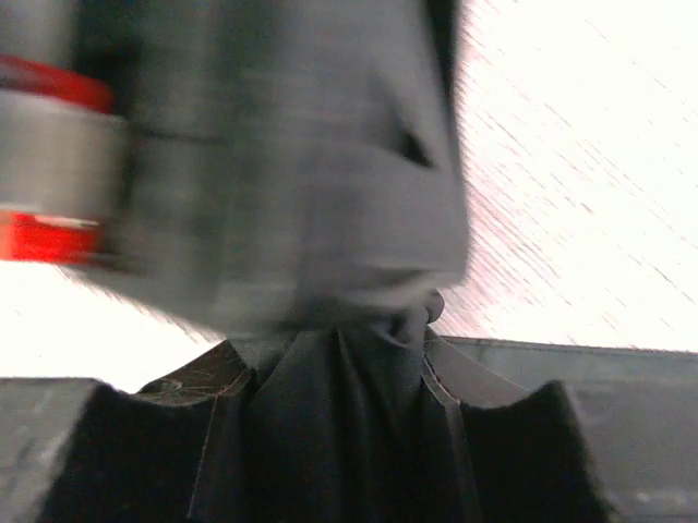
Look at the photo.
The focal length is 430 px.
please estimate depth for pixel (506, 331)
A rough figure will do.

15cm

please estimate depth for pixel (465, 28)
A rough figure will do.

16cm

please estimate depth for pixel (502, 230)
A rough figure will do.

16cm

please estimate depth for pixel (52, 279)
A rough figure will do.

17cm

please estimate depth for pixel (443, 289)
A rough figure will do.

15cm

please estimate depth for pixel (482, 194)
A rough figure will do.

16cm

